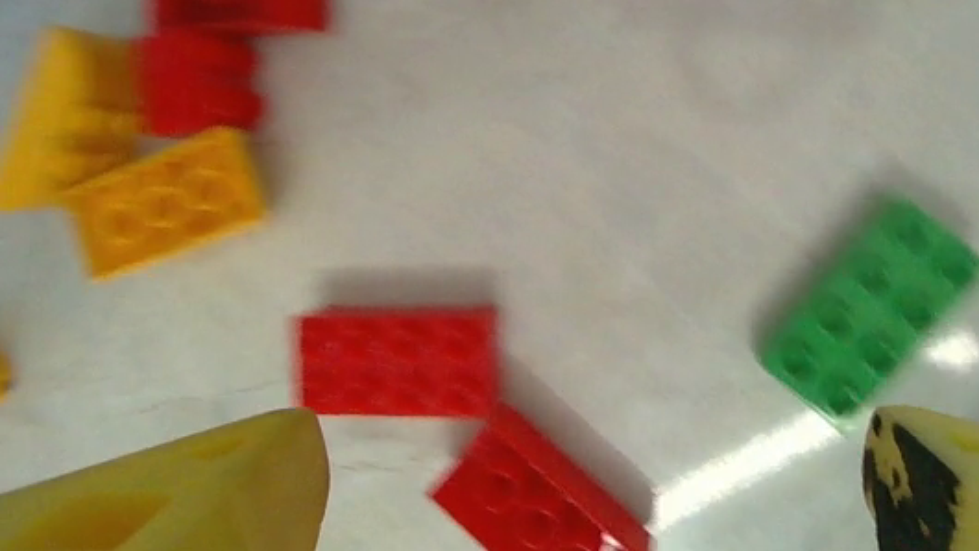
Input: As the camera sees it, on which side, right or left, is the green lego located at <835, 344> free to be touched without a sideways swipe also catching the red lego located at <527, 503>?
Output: Right.
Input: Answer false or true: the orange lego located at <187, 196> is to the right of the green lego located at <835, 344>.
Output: False.
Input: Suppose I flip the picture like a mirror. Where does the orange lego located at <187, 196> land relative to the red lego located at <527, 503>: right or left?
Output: Right.
